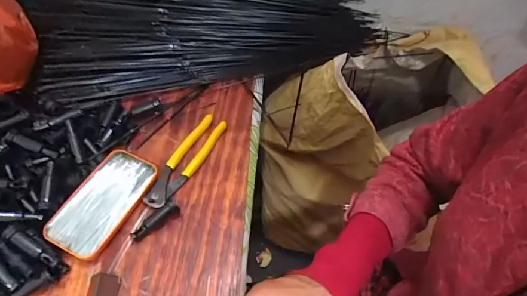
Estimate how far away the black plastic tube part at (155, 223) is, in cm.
45.2
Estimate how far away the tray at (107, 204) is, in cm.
46.3
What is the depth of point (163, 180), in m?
0.503
